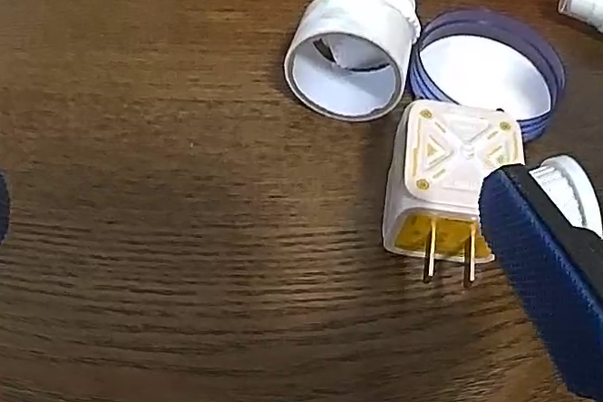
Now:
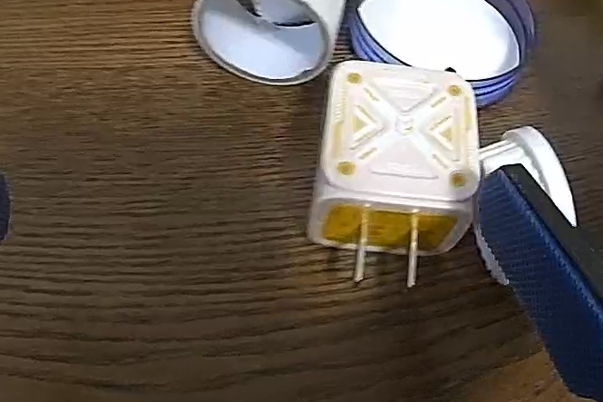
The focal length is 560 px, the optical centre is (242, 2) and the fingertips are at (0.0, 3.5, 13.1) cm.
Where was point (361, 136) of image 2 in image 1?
[433, 160]
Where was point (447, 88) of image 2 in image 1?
[499, 124]
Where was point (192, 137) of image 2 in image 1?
[279, 162]
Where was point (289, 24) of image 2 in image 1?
[361, 69]
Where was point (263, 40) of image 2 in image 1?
[337, 82]
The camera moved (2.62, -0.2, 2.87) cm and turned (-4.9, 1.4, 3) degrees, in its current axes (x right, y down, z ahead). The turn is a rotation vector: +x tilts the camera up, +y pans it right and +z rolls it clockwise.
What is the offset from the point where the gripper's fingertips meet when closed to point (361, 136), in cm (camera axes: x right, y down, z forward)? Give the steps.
In image 1: (433, 160)
Lens distortion: too large to triangulate
Depth ≈ 12.9 cm
Right of the camera ≈ 2.9 cm
Down from the camera ≈ 3.2 cm
Offset = (right, down, depth) − fingertips = (2.9, 3.2, 12.9) − (0.0, 3.5, 13.1) = (2.9, -0.3, -0.2) cm
Between the fingers? maybe
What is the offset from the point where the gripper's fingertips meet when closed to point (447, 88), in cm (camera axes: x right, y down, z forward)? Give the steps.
In image 1: (499, 124)
Lens distortion: too large to triangulate
Depth ≈ 13.9 cm
Right of the camera ≈ 5.4 cm
Down from the camera ≈ 2.3 cm
Offset = (right, down, depth) − fingertips = (5.4, 2.3, 13.9) − (0.0, 3.5, 13.1) = (5.4, -1.2, 0.8) cm
Between the fingers? no
